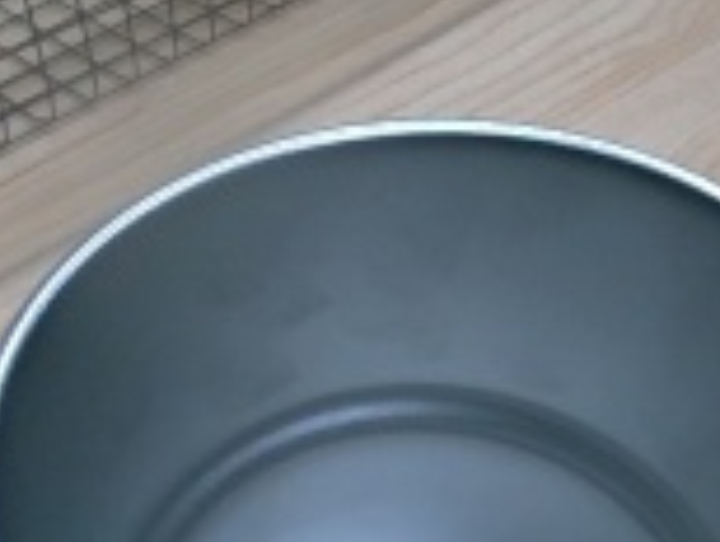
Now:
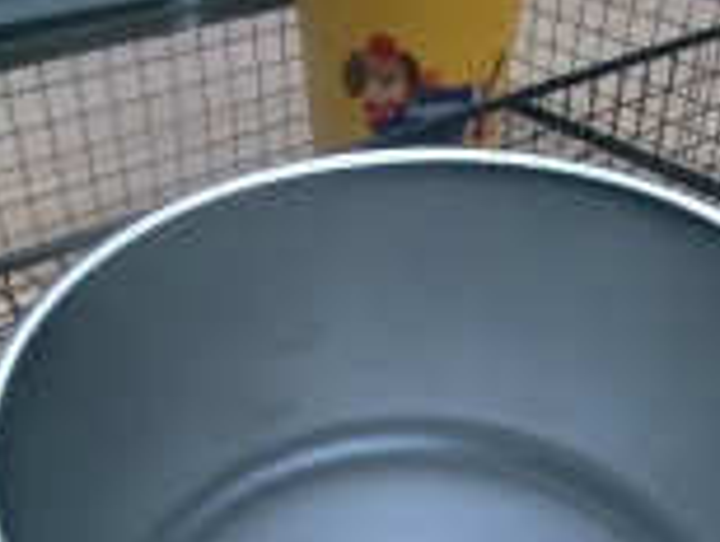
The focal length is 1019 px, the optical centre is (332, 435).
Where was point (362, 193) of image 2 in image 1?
moved
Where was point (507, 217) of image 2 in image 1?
moved
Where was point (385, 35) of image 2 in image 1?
out of view
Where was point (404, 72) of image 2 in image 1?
out of view
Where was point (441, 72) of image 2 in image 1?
out of view
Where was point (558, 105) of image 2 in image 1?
out of view
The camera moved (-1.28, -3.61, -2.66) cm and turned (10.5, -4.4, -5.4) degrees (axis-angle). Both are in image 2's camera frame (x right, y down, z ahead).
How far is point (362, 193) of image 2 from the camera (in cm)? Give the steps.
Same point in image 1: it moved, so can't triangulate
Depth ≈ 9.9 cm
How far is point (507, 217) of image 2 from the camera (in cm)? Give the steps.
Same point in image 1: it moved, so can't triangulate
Depth ≈ 10.1 cm
